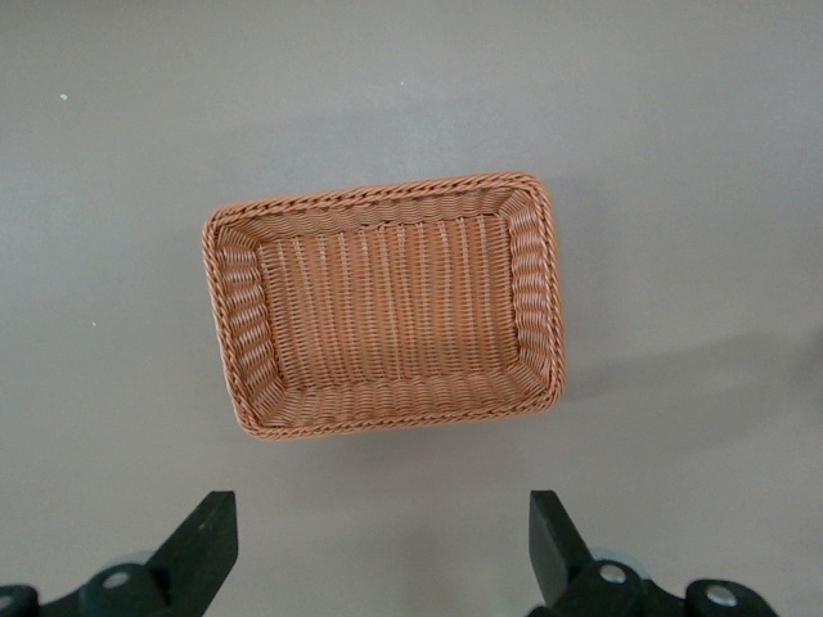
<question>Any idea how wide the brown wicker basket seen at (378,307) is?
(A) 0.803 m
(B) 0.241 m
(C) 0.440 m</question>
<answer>(B) 0.241 m</answer>
